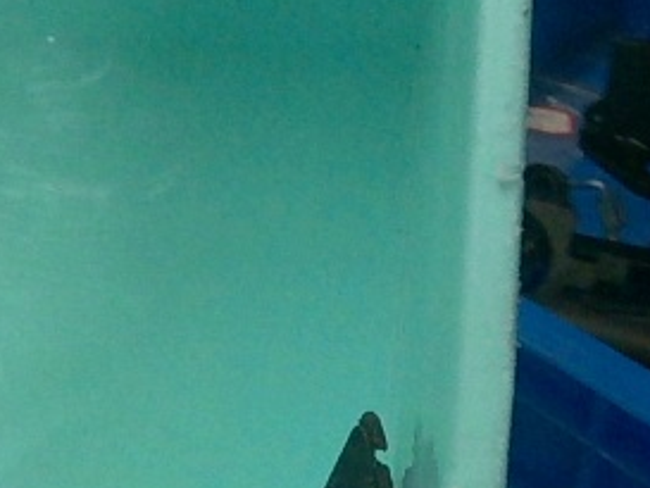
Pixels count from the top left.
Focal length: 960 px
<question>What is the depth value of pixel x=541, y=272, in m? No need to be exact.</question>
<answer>About 0.50 meters.</answer>
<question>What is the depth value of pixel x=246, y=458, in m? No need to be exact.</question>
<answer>About 0.17 meters.</answer>
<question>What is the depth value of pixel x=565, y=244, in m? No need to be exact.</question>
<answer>About 0.51 meters.</answer>
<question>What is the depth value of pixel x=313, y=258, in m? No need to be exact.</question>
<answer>About 0.17 meters.</answer>
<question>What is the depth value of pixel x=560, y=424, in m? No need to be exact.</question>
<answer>About 0.30 meters.</answer>
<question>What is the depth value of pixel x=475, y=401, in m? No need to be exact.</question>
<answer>About 0.07 meters.</answer>
